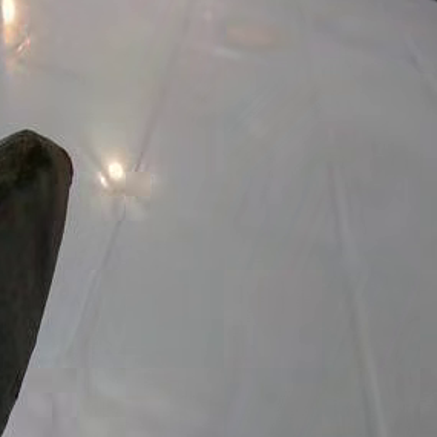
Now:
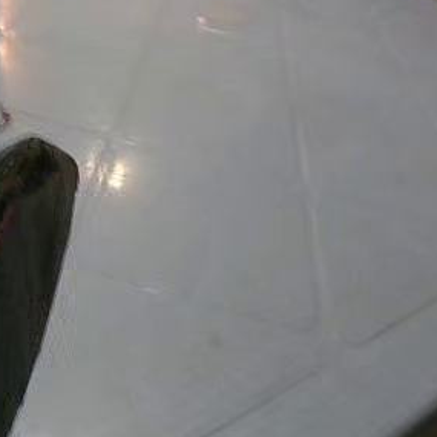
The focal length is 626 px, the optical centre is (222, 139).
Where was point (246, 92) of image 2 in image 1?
[273, 137]
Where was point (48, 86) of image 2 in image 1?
[52, 130]
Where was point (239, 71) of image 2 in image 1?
[266, 109]
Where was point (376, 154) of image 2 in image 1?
[422, 220]
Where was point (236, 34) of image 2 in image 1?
[261, 60]
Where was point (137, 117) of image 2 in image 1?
[152, 171]
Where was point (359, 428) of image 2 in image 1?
out of view
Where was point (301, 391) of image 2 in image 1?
out of view
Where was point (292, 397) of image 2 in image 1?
out of view
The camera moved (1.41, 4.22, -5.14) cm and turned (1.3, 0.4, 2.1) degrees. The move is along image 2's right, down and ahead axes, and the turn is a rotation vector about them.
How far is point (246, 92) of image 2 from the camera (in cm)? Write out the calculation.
In image 1: (273, 137)
Lens distortion: small
Without the rotation = (273, 137) rotated by (-1.3, -0.4, -2.1) degrees = (269, 149)
Disparity in y = 149 − 92 = 57 px
Pixels from centre = 149 − 139 = 10 px
Depth = (focal length × move down − pixels from centre × move ahead) / disparity = (626 × 4.22 − 10 × (-5.14)) / 57 = (2641.72 − (-51.4)) / 57 = 2693.12 / 57 = 47.2 cm
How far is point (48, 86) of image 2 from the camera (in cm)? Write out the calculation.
In image 1: (52, 130)
Lens distortion: small
Without the rotation = (52, 130) rotated by (-1.3, -0.4, -2.1) degrees = (47, 151)
Disparity in y = 151 − 86 = 65 px
Pixels from centre = 151 − 139 = 12 px
Depth = (focal length × move down − pixels from centre × move ahead) / disparity = (626 × 4.22 − 12 × (-5.14)) / 65 = (2641.72 − (-61.68)) / 65 = 2703.4 / 65 = 41.6 cm
